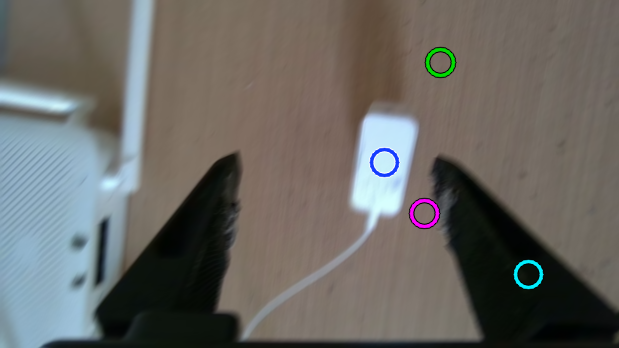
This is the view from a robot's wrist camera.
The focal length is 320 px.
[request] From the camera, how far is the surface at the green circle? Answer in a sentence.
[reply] The range from the camera to the surface at the green circle is 0.21 m.
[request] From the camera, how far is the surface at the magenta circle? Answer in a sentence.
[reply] In camera coordinates, the surface at the magenta circle has a depth of 0.22 m.
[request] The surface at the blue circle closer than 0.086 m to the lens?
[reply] Nope.
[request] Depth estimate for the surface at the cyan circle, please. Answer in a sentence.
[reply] The camera is separated from the surface at the cyan circle by 0.07 m.
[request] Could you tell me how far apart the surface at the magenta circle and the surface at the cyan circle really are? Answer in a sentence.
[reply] The surface at the magenta circle and the surface at the cyan circle sit about 0.15 m from each other.
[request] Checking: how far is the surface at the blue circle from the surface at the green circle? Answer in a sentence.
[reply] Between the surface at the blue circle and the surface at the green circle, the distance is 0.09 m.
